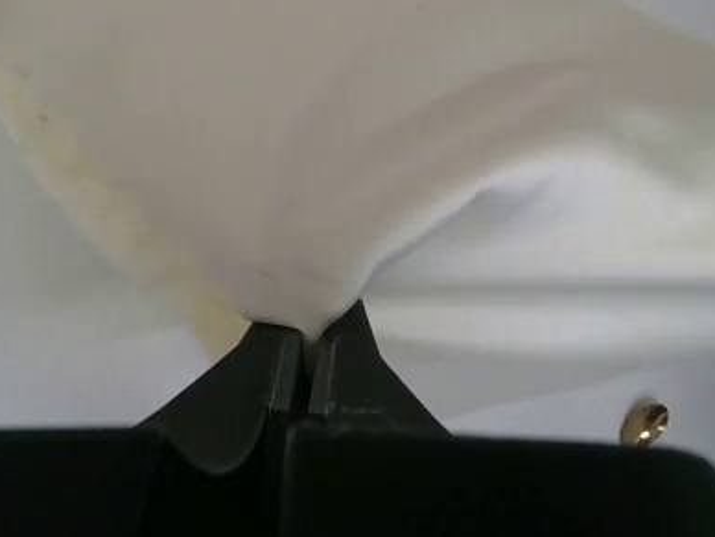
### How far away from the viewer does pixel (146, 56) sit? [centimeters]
31 centimeters

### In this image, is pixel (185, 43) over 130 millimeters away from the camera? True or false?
true

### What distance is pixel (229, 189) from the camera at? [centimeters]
31 centimeters

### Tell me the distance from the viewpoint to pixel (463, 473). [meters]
0.03 meters

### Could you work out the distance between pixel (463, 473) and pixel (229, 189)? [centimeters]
29 centimeters

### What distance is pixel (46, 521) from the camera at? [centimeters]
3 centimeters

